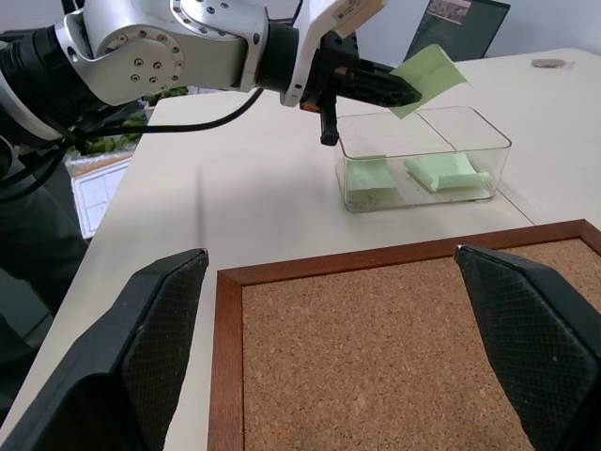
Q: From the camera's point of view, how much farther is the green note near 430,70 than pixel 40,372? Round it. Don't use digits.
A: five centimetres
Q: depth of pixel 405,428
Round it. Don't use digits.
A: eighteen centimetres
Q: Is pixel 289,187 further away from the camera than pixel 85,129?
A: yes
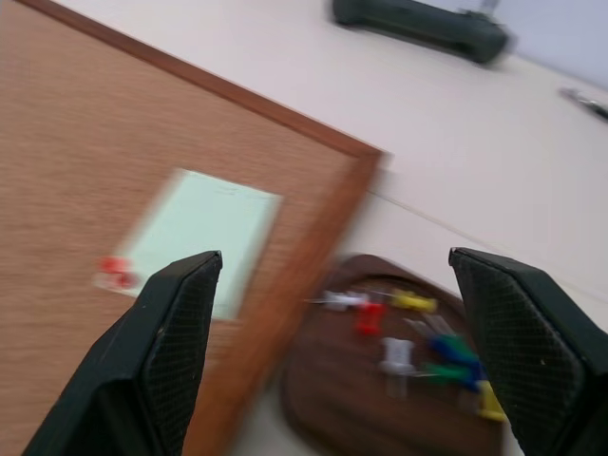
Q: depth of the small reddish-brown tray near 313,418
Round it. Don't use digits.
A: thirteen centimetres
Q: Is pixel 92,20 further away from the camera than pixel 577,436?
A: yes
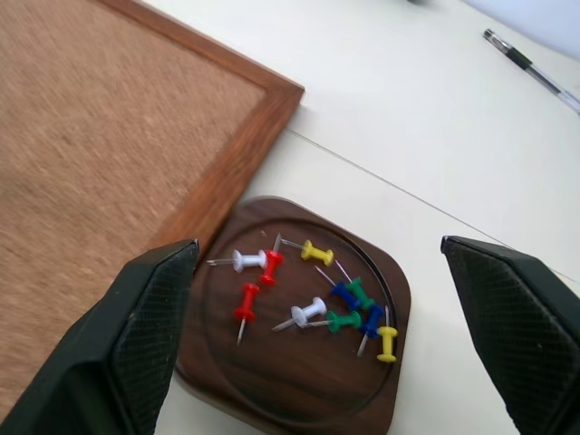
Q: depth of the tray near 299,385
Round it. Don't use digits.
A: thirteen centimetres
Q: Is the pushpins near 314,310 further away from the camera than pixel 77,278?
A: yes
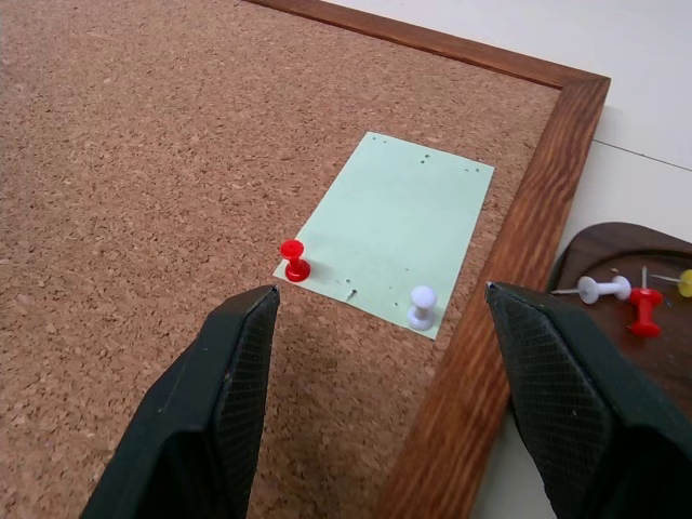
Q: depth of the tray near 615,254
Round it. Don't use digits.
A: thirteen centimetres
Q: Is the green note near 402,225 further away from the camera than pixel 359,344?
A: yes
